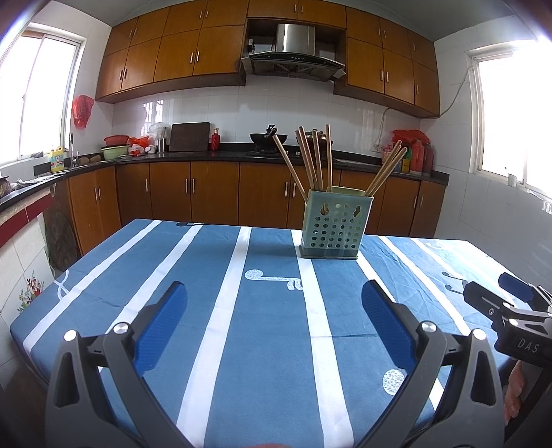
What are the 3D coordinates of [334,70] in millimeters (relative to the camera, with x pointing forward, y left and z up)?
(1376, -491, 1296)

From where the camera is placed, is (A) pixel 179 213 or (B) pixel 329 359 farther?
(A) pixel 179 213

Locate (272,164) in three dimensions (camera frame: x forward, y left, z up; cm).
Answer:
(145.4, 1.9, 42.9)

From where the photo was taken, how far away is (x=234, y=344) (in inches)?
8.40

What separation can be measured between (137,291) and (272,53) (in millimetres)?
1729

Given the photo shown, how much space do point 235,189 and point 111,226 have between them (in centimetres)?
115.1

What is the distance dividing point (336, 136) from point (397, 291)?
1903 mm

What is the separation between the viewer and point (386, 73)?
4.432ft

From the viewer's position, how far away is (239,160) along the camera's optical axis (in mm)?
1438

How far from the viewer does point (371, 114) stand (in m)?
1.818

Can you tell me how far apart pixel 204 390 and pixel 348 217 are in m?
0.368

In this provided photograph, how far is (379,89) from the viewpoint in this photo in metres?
1.415

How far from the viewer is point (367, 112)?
1811mm

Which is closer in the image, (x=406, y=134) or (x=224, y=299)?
(x=224, y=299)

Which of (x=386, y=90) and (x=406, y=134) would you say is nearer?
(x=386, y=90)

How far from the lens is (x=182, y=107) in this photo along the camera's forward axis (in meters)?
1.753

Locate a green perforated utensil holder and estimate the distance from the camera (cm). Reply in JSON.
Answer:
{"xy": [333, 226], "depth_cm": 40.4}

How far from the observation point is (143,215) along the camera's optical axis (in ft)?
5.082

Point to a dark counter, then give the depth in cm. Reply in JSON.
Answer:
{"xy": [193, 157], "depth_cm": 142.5}
